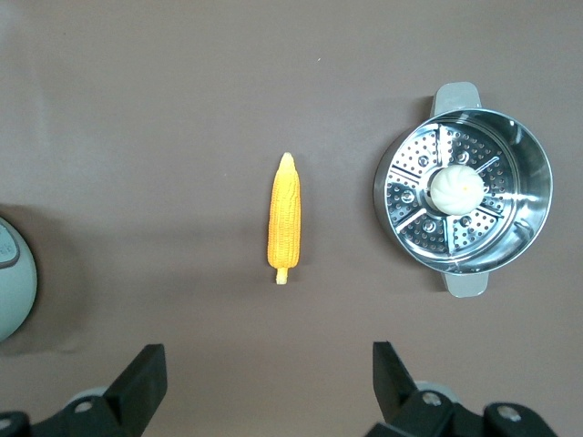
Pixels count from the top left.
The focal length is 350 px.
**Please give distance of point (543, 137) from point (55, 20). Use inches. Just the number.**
31.2

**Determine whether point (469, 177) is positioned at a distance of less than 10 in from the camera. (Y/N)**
N

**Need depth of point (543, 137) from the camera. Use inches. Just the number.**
21.9

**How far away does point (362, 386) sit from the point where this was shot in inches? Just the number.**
24.1

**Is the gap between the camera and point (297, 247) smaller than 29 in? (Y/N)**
Y

